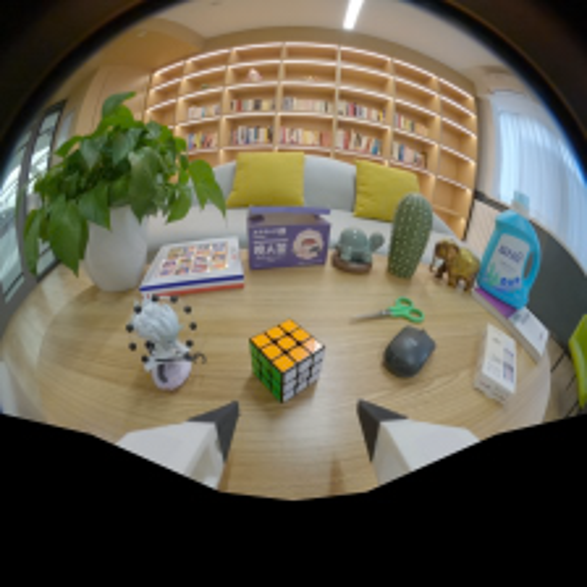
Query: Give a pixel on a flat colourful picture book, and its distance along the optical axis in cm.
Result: <195, 265>, 39.0 cm
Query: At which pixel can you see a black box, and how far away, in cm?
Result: Not in frame
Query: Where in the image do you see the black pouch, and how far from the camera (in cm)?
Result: Not in this picture
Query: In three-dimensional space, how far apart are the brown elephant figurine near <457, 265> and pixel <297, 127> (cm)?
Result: 228.9
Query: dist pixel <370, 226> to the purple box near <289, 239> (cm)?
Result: 72.5
